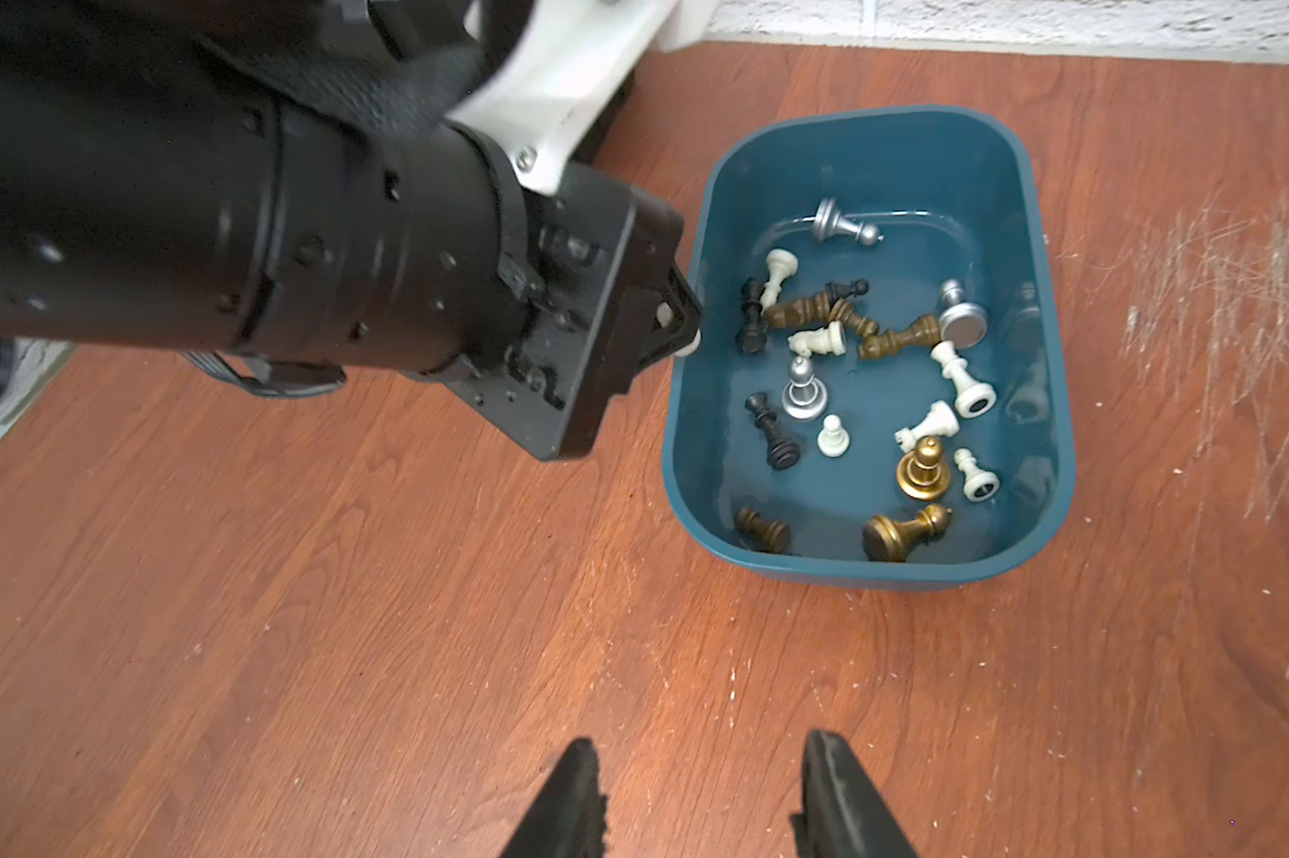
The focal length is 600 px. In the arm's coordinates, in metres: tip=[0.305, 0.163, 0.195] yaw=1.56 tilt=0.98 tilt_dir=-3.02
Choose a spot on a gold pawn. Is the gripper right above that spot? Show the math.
Gold pawn: pixel (889, 536)
Spot straight below the gripper: (798, 783)
Gap right in the image ≈ 0.048 m
Gap up in the image ≈ 0.094 m
Image right, in the arm's axes = (cos(yaw), sin(yaw)) = (cos(1.56), sin(1.56)) = (0.011, 1.000)
Image up, in the arm's axes = (-sin(yaw), cos(yaw)) = (-1.000, 0.011)
Move = gap right * image right + gap up * image up = 0.048 * (0.011, 1.000) + 0.094 * (-1.000, 0.011) = (-0.093, 0.049) m
New position = tip + move = (0.305, 0.163) + (-0.093, 0.049) = (0.212, 0.212) m
Distance to move = sqrt((-0.093)^2 + 0.049^2) = 0.105 m
Lined up (within 0.02 m)? 0.105 >= 0.02, so no
